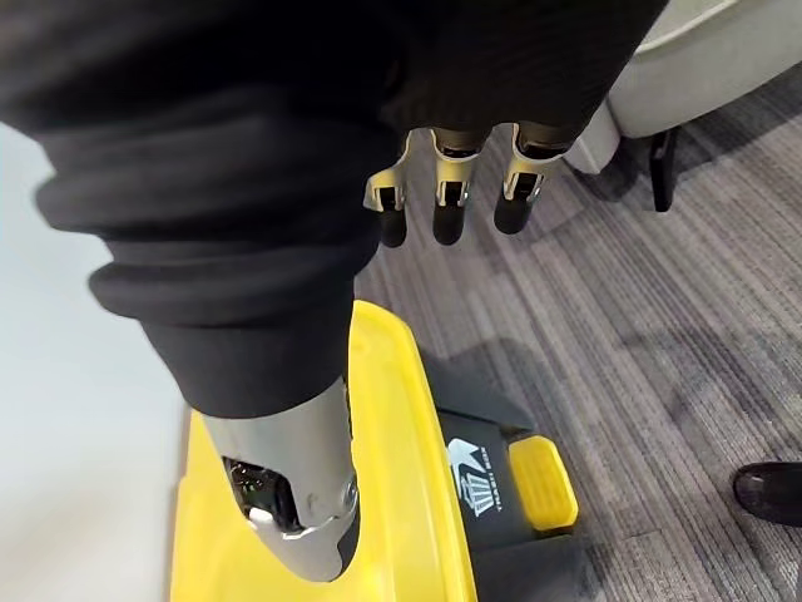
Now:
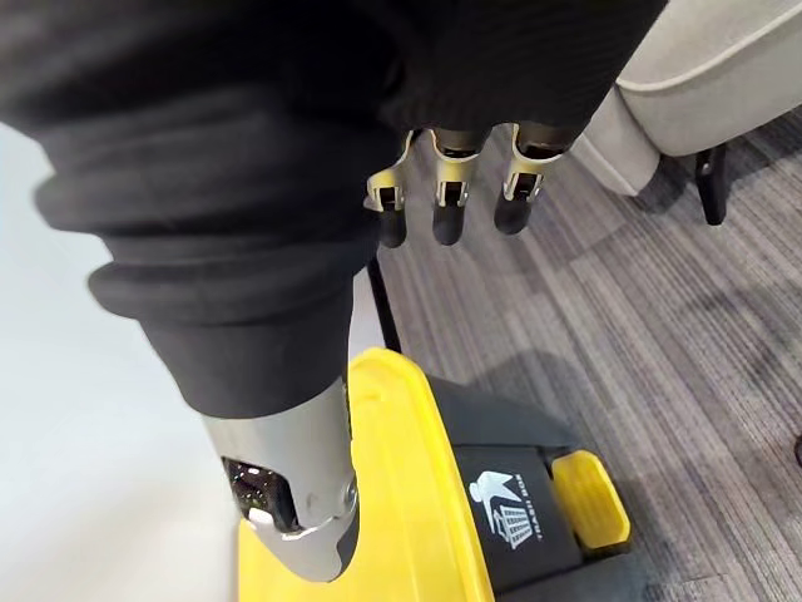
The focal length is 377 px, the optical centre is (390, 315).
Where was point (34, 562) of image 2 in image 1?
out of view
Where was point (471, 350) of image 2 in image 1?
[433, 328]
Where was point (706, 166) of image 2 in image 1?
[659, 150]
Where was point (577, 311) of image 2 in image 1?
[535, 290]
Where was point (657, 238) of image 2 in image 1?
[610, 223]
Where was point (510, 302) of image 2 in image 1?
[473, 282]
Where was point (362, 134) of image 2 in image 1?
on the gripper
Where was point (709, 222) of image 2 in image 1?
[658, 209]
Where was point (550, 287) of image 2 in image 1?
[511, 268]
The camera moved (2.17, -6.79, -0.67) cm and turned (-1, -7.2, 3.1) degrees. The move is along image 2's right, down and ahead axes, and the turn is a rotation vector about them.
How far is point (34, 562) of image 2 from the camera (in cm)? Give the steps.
In image 1: out of view, so can't triangulate
Depth by eye: about 36.2 cm
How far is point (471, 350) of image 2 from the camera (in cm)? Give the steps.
In image 1: (433, 328)
Lens distortion: small
Corrected for the turn = (433, 328) rotated by (1, 7.2, -3.1) degrees = (482, 318)
Parallax in y = 318 - 350 = -32 px
Pixels from centre = 318 - 315 = 3 px
Depth = (focal length * move down - pixels from centre * move ahead) / parallax = (377 * (-6.79) - 3 * (-0.67)) / (-32) = (-2559.83 - (-2.01)) / (-32) = -2557.82 / (-32) = 79.9 cm
